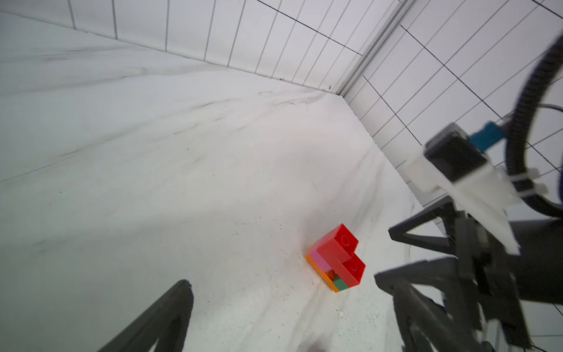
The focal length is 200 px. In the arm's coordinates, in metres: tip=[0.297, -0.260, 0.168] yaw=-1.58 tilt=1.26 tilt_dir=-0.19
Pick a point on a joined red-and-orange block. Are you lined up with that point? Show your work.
Joined red-and-orange block: at (331, 257)
Spot straight below the gripper: (213, 329)
Error right in the image ≈ 0.119 m
Error up in the image ≈ 0.074 m
Image right, in the arm's axes = (cos(yaw), sin(yaw)) = (cos(-1.58), sin(-1.58)) = (-0.009, -1.000)
Image up, in the arm's axes = (-sin(yaw), cos(yaw)) = (1.000, -0.009)
Move = error right · image right + error up · image up = 0.119 · (-0.009, -1.000) + 0.074 · (1.000, -0.009) = (0.073, -0.120) m
Target = tip + move = (0.297, -0.260) + (0.073, -0.120) = (0.370, -0.380) m
Distance to move = √(0.073² + (-0.120)²) = 0.140 m
Lined up (within 0.02 m)? 0.140 ≥ 0.02, so no
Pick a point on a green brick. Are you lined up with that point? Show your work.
Green brick: at (339, 282)
Spot straight below the gripper: (213, 329)
Error right in the image ≈ 0.146 m
Error up in the image ≈ 0.054 m
Image right, in the arm's axes = (cos(yaw), sin(yaw)) = (cos(-1.58), sin(-1.58)) = (-0.009, -1.000)
Image up, in the arm's axes = (-sin(yaw), cos(yaw)) = (1.000, -0.009)
Move = error right · image right + error up · image up = 0.146 · (-0.009, -1.000) + 0.054 · (1.000, -0.009) = (0.053, -0.146) m
Target = tip + move = (0.297, -0.260) + (0.053, -0.146) = (0.350, -0.406) m
Distance to move = √(0.053² + (-0.146)²) = 0.155 m
Lined up (within 0.02 m)? 0.155 ≥ 0.02, so no
